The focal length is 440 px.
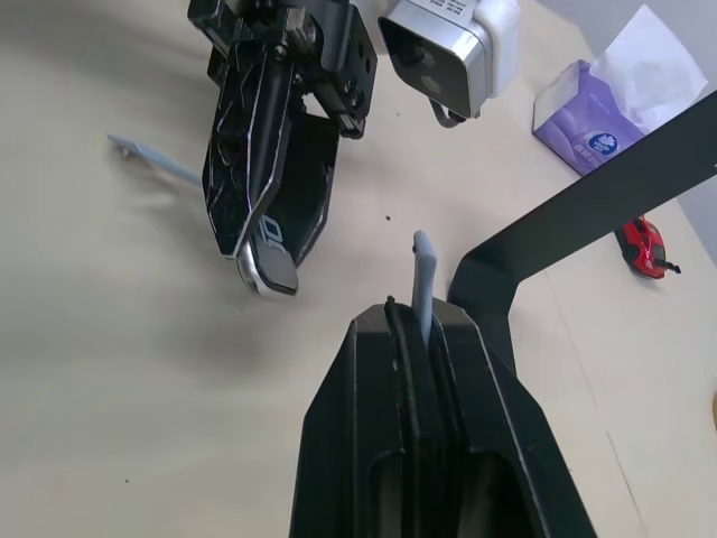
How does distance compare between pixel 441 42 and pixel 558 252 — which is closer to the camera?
pixel 441 42

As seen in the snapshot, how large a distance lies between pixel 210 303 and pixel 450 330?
14.6 cm

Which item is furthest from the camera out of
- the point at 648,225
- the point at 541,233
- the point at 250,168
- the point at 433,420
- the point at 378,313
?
the point at 648,225

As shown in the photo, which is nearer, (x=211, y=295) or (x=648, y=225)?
(x=211, y=295)

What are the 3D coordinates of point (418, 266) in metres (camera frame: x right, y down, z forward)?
(0.010, 0.000, 0.076)

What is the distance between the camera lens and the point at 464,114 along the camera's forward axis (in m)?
0.18

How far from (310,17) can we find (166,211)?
0.364 feet

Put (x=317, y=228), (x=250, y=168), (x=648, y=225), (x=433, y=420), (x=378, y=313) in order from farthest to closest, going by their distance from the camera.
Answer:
(x=648, y=225), (x=317, y=228), (x=250, y=168), (x=378, y=313), (x=433, y=420)

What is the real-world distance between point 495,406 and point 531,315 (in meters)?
0.28

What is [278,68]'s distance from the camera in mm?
144

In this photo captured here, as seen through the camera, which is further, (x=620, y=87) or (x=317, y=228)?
(x=620, y=87)

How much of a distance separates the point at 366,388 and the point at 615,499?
0.29 m

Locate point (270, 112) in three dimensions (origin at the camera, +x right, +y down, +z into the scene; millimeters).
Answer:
(-29, -50, 140)

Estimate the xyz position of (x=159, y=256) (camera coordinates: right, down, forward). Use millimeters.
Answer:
(-88, -5, 193)

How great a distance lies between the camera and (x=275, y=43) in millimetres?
142

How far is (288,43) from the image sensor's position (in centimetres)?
14.3

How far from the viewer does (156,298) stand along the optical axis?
18.4cm

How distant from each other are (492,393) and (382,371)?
16 mm

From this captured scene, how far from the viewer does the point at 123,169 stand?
203 mm

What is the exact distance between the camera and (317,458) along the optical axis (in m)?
0.06

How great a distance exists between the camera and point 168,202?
0.21 metres

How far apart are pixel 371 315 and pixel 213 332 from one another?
0.418 feet

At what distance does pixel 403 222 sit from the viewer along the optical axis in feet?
0.96
